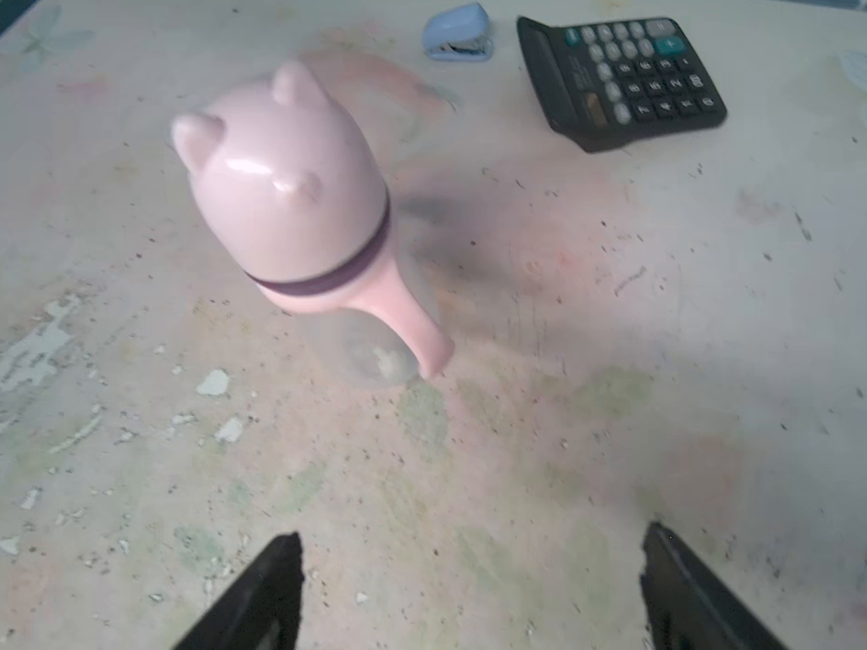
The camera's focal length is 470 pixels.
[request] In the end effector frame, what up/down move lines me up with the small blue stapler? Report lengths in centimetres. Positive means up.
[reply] +8.5
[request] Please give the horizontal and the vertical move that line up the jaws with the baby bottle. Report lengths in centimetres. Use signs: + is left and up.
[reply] [+5.8, +4.1]
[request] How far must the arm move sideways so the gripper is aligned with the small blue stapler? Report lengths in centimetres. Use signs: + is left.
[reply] +0.5
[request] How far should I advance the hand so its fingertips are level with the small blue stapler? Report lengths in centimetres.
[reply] 40.0
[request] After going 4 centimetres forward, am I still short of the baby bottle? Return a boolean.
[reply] True
